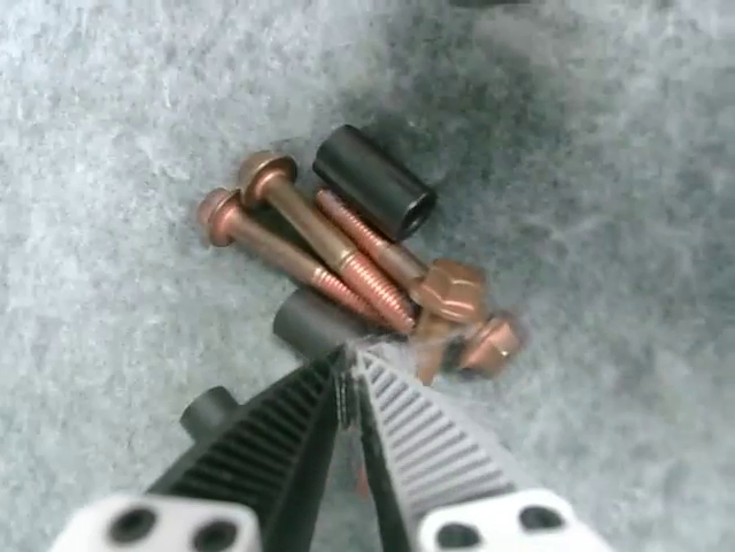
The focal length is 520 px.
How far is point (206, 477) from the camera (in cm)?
8.5
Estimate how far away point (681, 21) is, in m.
0.124
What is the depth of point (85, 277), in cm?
19.7
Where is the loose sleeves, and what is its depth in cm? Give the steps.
Position in the image: (373, 181)
Opposite edges: (323, 141), (422, 224)
Size in the image = √((422 − 323)² + (224 − 141)²) = 129 px
True size ≈ 3.6 cm
Distance = focal length × true size ÷ size in the image = 520 × 3.6 ÷ 129 = 14.5 cm
